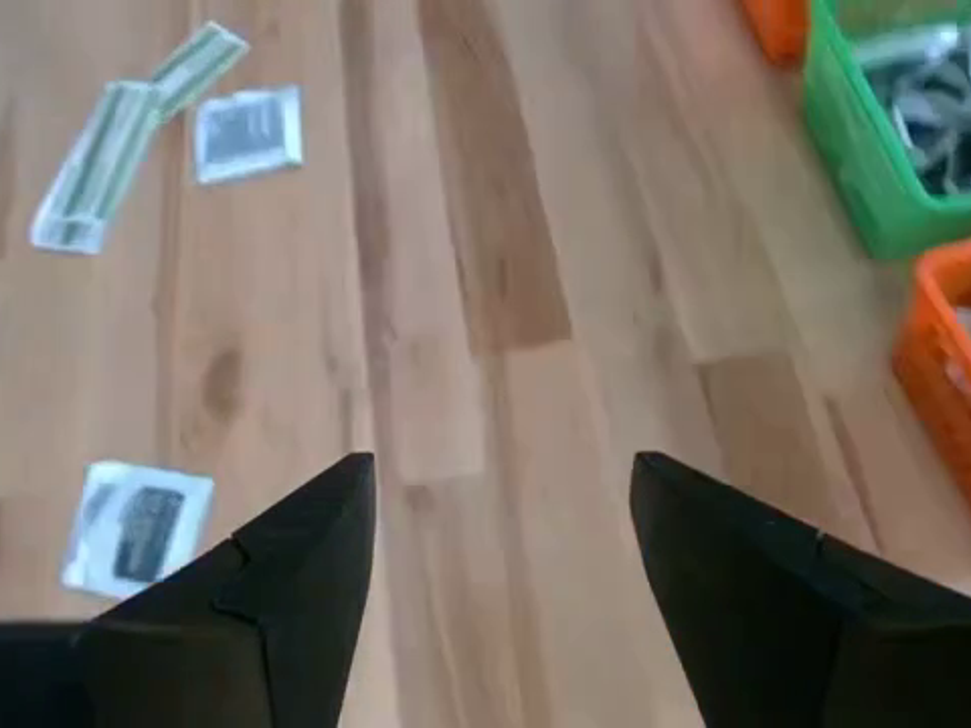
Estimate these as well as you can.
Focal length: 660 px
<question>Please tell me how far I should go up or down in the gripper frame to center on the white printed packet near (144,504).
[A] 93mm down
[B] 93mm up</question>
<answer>[A] 93mm down</answer>
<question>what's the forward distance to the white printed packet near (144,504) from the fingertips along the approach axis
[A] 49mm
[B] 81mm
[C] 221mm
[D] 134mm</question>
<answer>[D] 134mm</answer>
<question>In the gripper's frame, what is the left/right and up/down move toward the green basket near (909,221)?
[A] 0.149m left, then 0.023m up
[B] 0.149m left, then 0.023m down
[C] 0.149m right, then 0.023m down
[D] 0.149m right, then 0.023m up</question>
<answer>[D] 0.149m right, then 0.023m up</answer>
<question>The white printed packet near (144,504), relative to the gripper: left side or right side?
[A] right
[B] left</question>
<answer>[B] left</answer>
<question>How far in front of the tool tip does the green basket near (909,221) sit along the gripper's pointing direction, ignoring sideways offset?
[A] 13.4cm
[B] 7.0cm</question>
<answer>[A] 13.4cm</answer>
